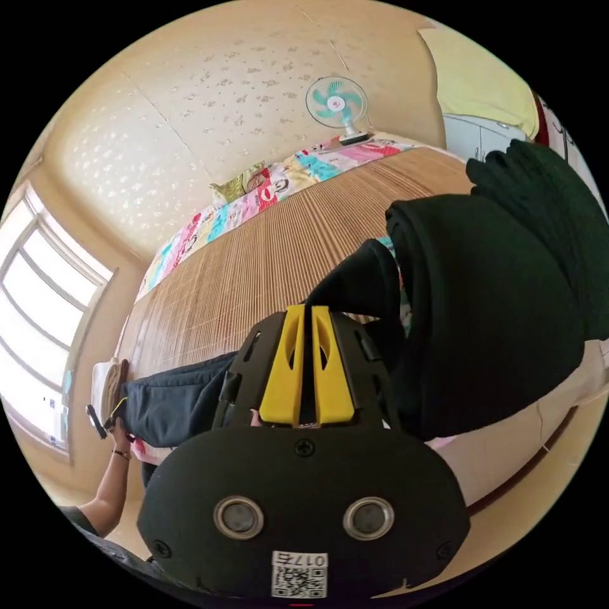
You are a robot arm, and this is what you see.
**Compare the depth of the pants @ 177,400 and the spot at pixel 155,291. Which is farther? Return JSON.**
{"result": "spot at pixel 155,291"}

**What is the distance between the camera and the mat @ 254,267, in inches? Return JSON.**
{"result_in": 19.1}

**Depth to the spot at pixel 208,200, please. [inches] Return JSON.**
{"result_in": 44.2}

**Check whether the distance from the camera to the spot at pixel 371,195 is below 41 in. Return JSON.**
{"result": true}

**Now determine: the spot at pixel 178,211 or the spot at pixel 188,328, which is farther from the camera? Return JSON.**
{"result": "spot at pixel 178,211"}

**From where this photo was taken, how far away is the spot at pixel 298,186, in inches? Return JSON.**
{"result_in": 25.7}

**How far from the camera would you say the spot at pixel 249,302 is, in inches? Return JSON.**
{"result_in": 16.5}

